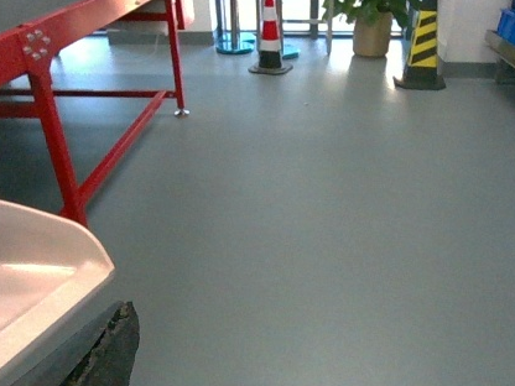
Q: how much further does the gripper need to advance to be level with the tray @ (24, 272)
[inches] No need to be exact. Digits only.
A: 6
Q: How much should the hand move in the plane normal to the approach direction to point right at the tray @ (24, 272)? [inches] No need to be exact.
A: 7 left / 5 down
